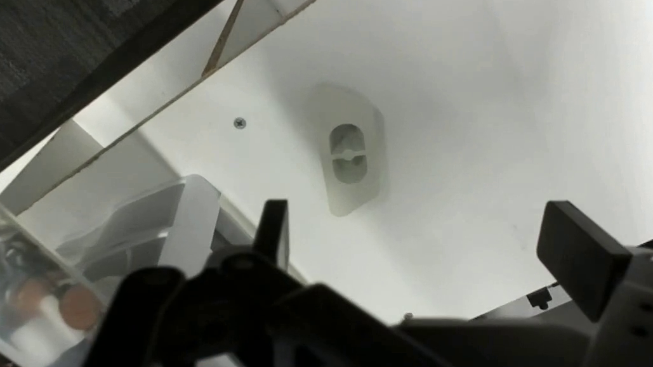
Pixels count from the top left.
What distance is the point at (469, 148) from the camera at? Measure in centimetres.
30.7 centimetres.
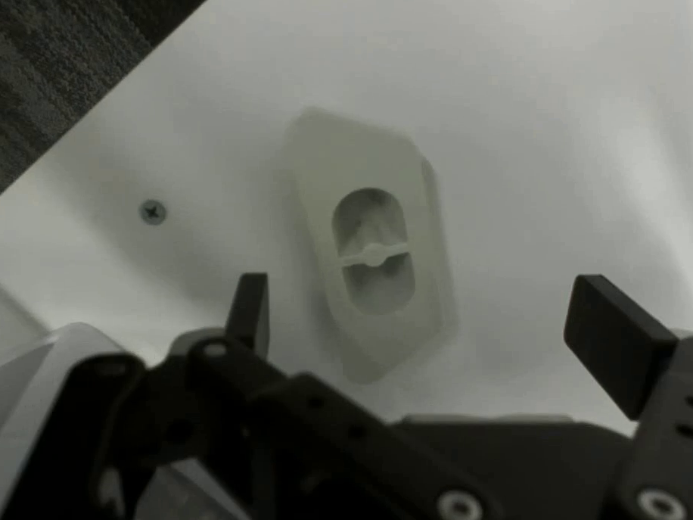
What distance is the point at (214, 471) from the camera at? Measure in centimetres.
11.1 centimetres.
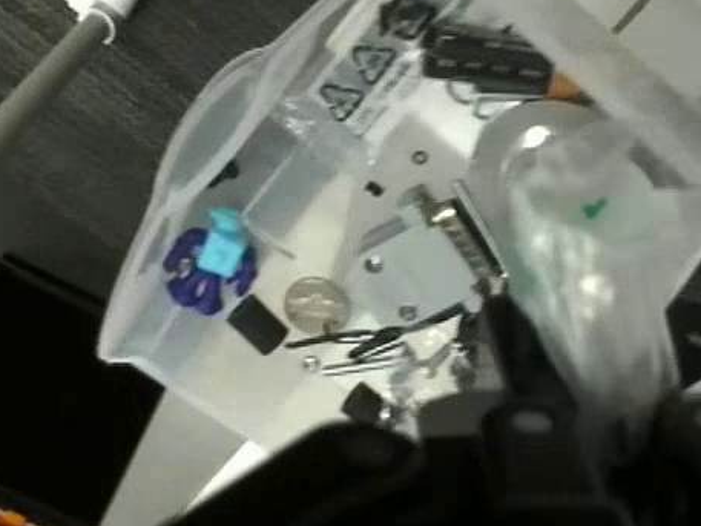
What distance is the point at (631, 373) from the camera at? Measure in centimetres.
14.3 centimetres.
